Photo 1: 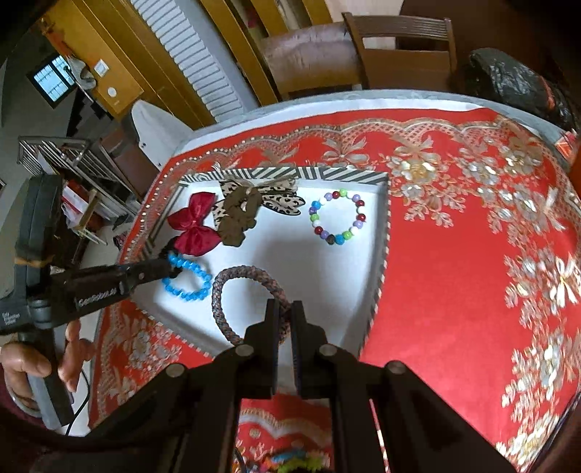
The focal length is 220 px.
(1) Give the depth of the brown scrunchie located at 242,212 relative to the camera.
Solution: 28.0 cm
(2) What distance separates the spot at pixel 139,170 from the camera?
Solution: 89.1 cm
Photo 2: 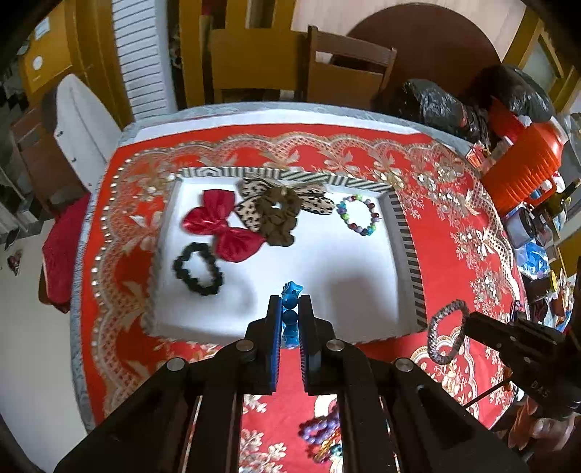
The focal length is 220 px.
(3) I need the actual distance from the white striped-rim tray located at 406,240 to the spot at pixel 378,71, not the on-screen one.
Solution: 87.0 cm
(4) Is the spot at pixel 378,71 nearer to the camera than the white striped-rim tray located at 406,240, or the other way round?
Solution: the white striped-rim tray located at 406,240
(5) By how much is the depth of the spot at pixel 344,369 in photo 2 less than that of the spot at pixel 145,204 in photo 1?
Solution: 38.3 cm
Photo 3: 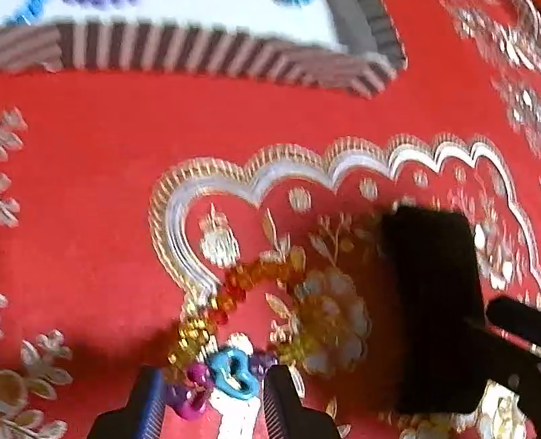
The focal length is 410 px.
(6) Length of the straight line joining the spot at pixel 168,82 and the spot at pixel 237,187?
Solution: 6.5 cm
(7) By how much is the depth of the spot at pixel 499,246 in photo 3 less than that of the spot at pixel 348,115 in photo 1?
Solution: 7.4 cm
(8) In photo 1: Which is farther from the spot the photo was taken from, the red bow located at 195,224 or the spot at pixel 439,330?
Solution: the red bow located at 195,224
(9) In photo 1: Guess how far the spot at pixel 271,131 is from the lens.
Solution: 38.6 cm
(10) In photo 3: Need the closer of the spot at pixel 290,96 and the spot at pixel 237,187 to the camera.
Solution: the spot at pixel 237,187
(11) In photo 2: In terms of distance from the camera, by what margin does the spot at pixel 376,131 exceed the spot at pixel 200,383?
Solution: 40.1 cm
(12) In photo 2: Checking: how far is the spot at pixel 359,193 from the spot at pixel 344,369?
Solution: 31.5 cm
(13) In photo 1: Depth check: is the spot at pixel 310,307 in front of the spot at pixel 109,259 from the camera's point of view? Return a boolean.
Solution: true
